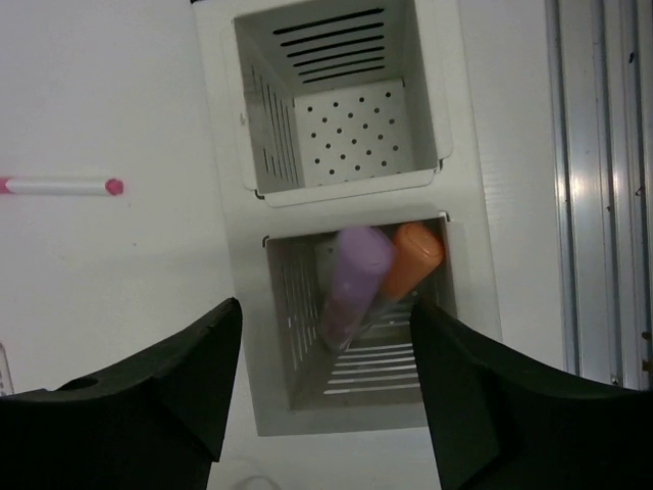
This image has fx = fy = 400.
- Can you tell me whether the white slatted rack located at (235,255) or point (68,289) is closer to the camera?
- the white slatted rack located at (235,255)
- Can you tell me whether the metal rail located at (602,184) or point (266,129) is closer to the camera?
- point (266,129)
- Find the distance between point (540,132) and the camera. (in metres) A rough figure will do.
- 0.27 m
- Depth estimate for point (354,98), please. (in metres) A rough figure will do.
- 0.26 m
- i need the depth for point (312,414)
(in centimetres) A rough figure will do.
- 17 cm
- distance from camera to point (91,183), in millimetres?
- 311 mm
